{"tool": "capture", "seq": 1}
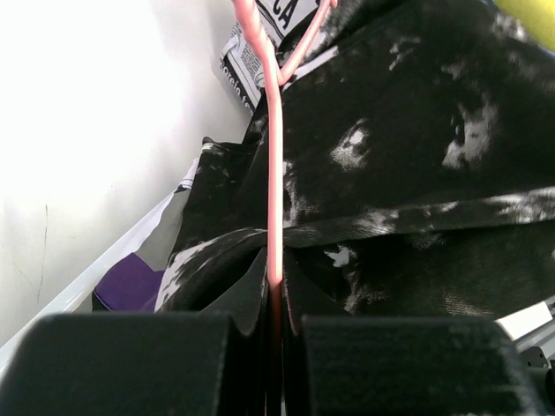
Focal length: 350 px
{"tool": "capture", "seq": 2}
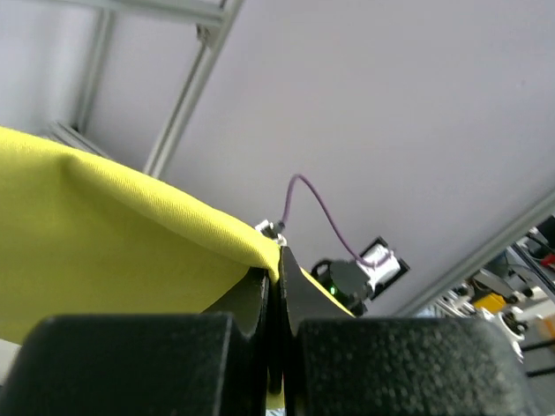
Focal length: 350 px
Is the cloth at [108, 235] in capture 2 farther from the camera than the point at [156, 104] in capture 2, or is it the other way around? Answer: That would be the point at [156, 104] in capture 2.
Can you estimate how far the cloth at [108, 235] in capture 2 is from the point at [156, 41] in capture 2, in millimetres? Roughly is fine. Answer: I'd say 832 mm.
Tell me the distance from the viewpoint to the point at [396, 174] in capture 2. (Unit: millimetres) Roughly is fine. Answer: Depth: 766 mm.
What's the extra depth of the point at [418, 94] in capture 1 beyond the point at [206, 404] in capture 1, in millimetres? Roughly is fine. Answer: Looks like 195 mm.
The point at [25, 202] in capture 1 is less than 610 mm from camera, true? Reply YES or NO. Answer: YES
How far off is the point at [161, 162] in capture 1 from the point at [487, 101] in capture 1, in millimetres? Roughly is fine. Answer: About 352 mm apart.
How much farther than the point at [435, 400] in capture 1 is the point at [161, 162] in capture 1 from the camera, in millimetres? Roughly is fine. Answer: By about 400 mm.
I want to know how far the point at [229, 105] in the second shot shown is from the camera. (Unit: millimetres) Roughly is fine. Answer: I'd estimate 816 mm.
